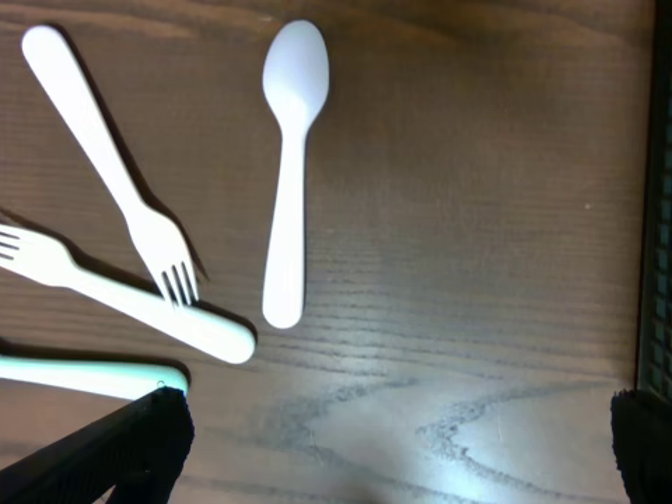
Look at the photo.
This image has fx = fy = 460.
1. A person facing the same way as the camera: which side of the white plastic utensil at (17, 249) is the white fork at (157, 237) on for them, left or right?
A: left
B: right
B: right
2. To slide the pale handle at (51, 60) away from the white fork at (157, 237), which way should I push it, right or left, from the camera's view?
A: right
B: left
B: left
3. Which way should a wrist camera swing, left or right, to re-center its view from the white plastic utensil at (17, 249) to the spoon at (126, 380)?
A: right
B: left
A: right
